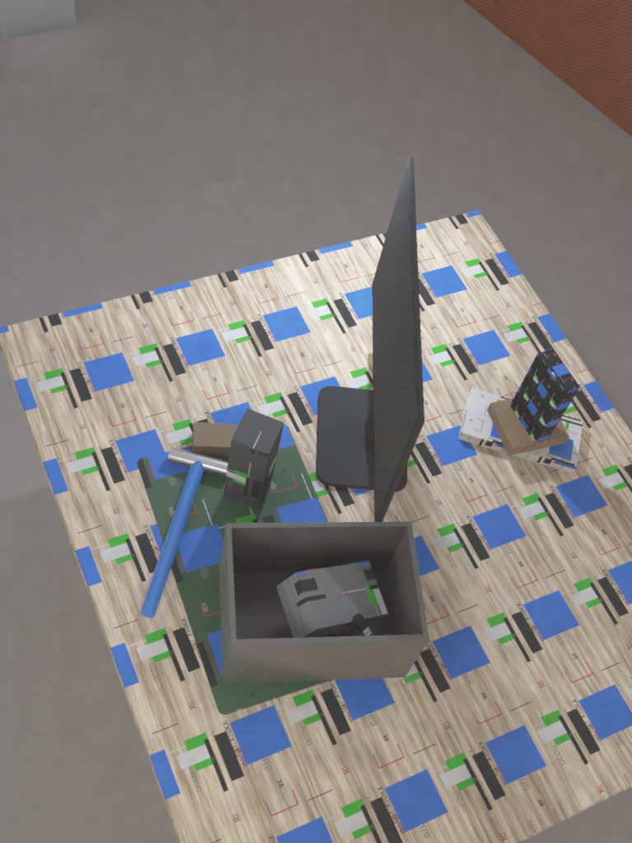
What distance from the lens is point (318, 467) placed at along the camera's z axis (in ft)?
6.231

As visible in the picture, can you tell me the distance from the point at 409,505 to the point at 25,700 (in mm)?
1166

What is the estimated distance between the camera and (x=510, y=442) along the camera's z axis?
1.943 m

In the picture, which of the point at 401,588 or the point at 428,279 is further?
the point at 428,279

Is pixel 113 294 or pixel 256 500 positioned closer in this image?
pixel 256 500

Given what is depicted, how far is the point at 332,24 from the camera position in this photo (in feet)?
13.385

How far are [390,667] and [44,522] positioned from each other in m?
1.372

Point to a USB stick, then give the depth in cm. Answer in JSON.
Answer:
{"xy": [361, 624], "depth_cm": 162.0}

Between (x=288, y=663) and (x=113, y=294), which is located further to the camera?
(x=113, y=294)

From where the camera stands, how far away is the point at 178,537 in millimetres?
1767

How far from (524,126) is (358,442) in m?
2.386

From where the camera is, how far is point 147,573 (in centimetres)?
174.8

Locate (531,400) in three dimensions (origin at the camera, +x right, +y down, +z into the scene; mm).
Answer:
(397, -39, 1916)

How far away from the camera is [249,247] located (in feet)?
11.084

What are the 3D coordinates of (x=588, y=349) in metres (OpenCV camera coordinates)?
(0.880, -0.232, 3.348)

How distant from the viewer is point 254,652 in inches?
61.30

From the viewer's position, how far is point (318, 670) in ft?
5.409

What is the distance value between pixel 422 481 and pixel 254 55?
8.251 ft
